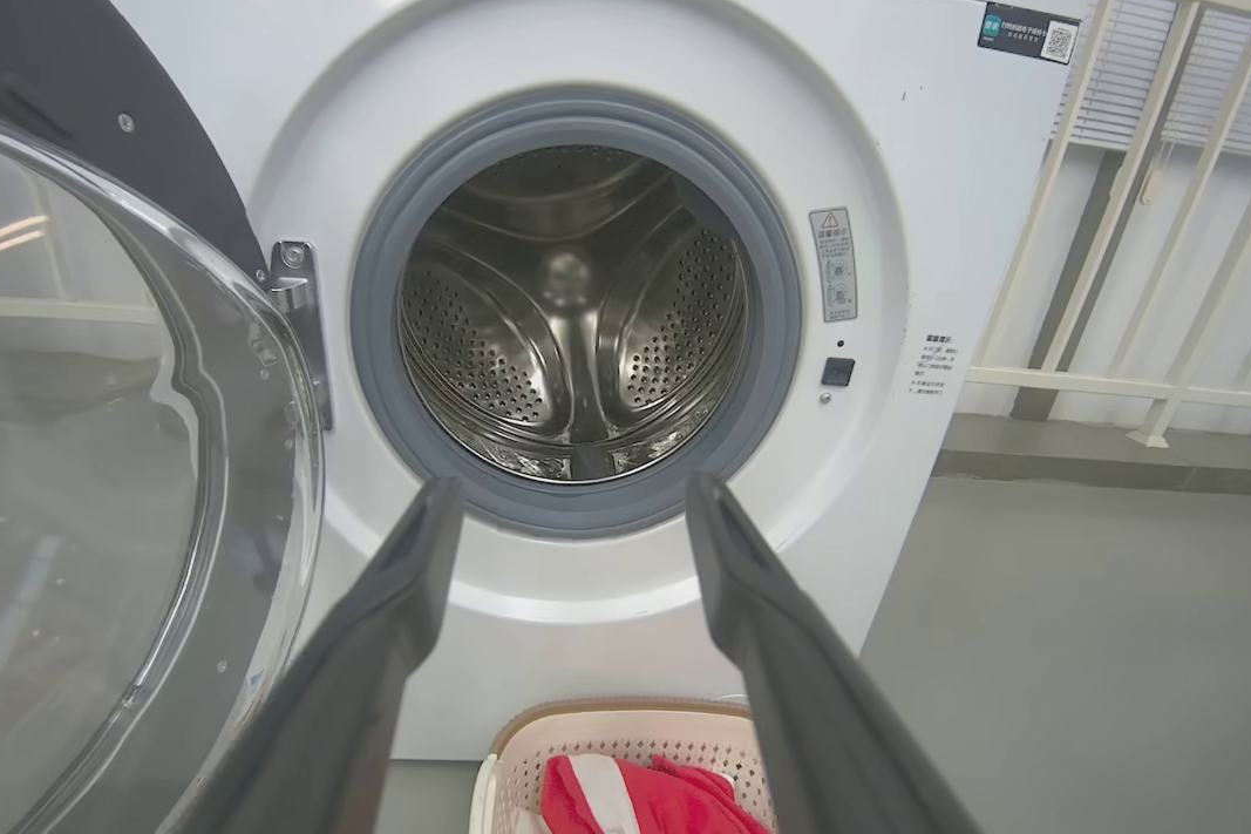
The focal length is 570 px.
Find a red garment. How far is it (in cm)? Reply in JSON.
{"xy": [673, 797], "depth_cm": 50.4}
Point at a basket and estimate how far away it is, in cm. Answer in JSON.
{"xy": [699, 732], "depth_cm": 53.8}
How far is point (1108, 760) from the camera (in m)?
0.735
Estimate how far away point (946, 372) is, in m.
0.402
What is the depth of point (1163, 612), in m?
1.064
